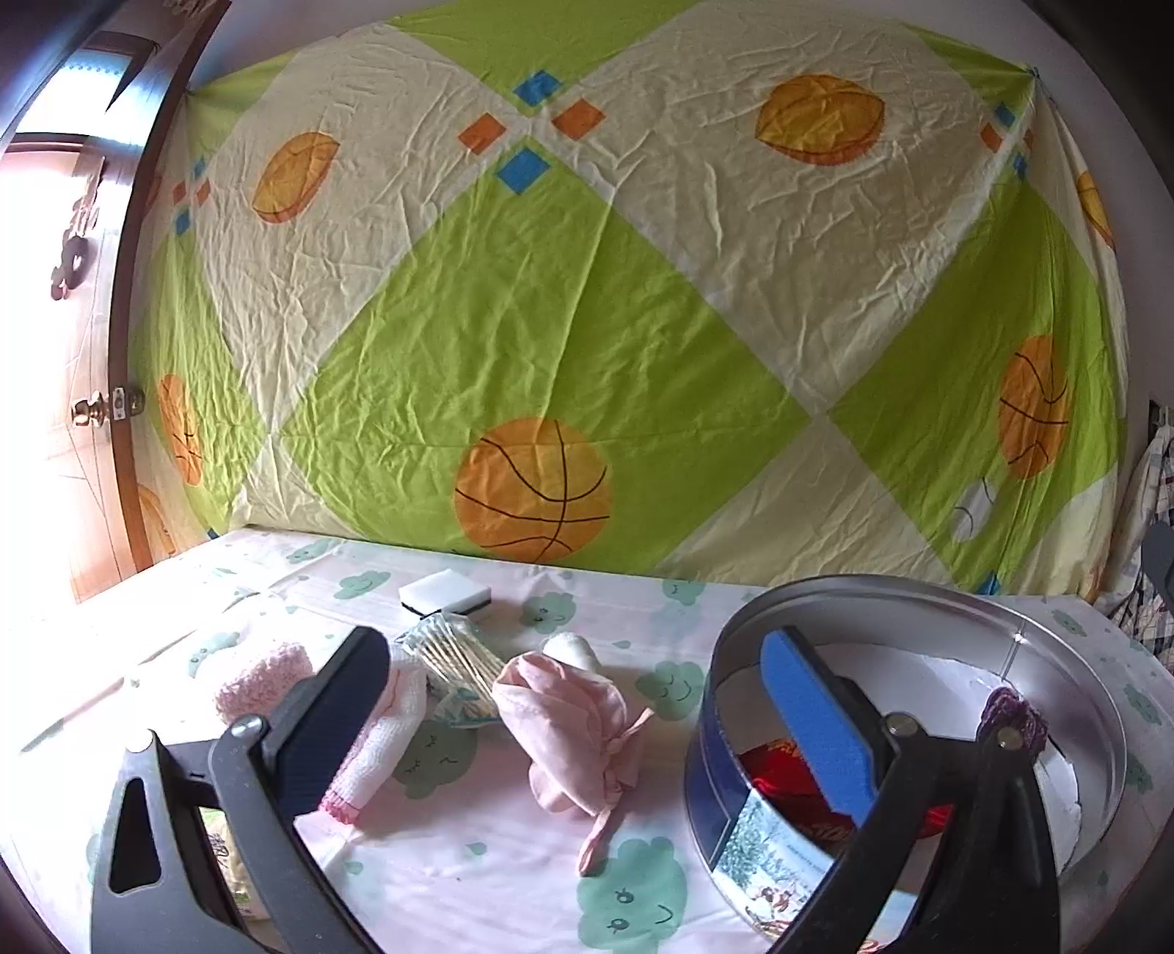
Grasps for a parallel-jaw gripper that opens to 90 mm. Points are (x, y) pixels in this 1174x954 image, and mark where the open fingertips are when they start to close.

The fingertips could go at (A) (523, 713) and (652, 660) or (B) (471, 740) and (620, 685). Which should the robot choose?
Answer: B

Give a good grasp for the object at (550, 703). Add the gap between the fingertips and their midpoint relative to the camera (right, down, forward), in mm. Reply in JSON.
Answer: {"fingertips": [[495, 756], [636, 700]], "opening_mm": 83, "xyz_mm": [-1, 113, 204]}

